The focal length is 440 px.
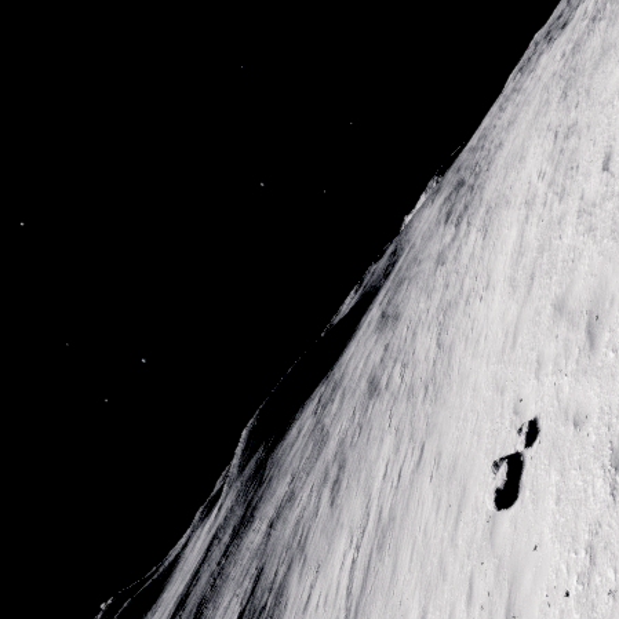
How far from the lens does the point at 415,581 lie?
39.8ft

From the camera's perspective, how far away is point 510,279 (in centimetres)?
1290

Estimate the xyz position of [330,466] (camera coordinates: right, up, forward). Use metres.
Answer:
(2.02, -12.97, 37.66)

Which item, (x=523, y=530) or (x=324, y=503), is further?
(x=324, y=503)

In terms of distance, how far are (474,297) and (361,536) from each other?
12.6 meters

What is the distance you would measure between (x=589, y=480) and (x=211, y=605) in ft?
199

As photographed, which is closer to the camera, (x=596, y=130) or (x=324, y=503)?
(x=596, y=130)

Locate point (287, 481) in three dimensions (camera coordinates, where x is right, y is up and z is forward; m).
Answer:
(-2.17, -20.19, 54.09)

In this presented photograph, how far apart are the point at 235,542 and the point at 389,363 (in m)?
43.7

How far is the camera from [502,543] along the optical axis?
732cm

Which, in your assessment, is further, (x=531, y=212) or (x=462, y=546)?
(x=531, y=212)

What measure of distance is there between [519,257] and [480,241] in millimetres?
9150

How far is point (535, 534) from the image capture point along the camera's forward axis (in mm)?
6203

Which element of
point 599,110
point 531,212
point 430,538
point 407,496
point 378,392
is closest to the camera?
point 599,110

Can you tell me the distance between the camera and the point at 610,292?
238 inches

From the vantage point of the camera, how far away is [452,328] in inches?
768

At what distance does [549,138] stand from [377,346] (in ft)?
101

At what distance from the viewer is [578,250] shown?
7984 millimetres

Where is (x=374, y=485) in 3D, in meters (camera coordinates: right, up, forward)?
(3.50, -8.98, 23.01)

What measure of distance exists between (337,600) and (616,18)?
1008 inches

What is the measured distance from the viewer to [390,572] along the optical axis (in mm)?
15105

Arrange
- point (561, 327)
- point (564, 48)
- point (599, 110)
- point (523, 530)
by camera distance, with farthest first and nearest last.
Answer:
point (564, 48) → point (599, 110) → point (561, 327) → point (523, 530)

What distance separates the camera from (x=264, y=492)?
66.2m
